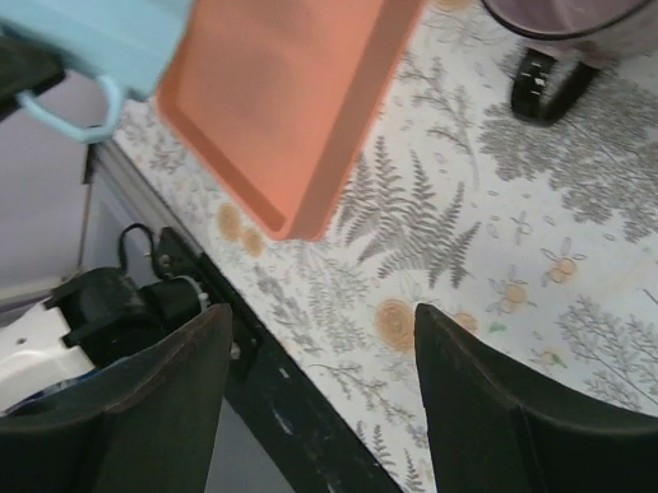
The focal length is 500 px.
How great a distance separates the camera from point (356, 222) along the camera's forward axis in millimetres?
391

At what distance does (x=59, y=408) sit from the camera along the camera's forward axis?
0.072 meters

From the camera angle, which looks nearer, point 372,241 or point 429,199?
point 429,199

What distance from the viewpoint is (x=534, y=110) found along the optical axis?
215 millimetres

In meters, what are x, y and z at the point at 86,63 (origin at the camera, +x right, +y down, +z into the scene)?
(-0.125, -0.095, 0.256)

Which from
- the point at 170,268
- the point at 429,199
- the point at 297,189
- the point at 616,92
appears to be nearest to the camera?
the point at 616,92

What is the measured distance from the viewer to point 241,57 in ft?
1.414

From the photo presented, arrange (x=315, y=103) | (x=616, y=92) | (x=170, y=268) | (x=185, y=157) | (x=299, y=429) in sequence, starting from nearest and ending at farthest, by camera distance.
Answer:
(x=616, y=92)
(x=315, y=103)
(x=299, y=429)
(x=185, y=157)
(x=170, y=268)

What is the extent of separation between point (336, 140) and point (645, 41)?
7.55 inches

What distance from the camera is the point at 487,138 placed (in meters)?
0.307

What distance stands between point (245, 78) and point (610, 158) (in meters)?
0.295

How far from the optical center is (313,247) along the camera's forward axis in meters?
0.429

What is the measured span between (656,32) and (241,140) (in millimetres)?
323

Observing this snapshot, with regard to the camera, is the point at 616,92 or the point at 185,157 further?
the point at 185,157

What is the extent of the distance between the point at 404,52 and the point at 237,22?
0.553 ft

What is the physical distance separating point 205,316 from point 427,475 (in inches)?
12.46

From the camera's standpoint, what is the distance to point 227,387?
0.561 m

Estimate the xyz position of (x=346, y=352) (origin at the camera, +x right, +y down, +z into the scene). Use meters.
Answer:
(0.014, 0.089, 0.420)

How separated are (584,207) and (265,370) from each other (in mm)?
342

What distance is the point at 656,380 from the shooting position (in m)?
0.264

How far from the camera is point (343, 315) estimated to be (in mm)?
416

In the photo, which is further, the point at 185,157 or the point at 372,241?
the point at 185,157

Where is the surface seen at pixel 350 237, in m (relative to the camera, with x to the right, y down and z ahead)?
(0.017, -0.007, 0.398)
